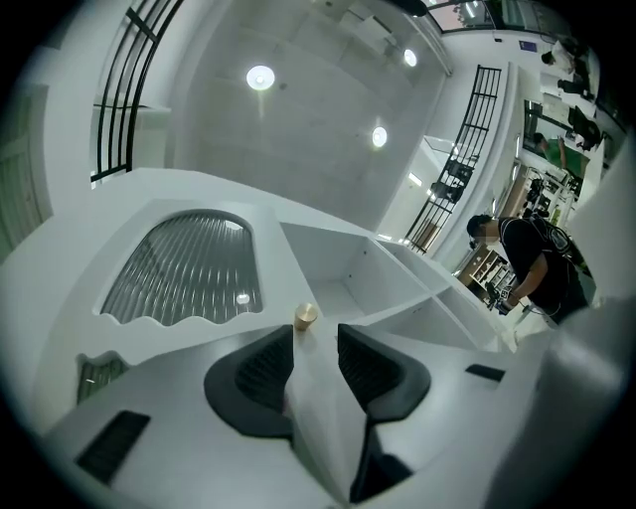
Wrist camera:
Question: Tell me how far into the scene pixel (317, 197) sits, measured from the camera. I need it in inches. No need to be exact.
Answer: Roughly 181 inches.

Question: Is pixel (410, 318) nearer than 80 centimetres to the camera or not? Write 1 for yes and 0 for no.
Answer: 1

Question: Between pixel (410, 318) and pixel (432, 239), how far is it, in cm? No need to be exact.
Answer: Approximately 462 centimetres.

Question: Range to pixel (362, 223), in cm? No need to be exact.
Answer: That's 572 centimetres.

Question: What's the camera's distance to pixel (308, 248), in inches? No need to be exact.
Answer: The depth is 20 inches.

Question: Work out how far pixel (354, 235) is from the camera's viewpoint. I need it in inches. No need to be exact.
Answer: 22 inches.

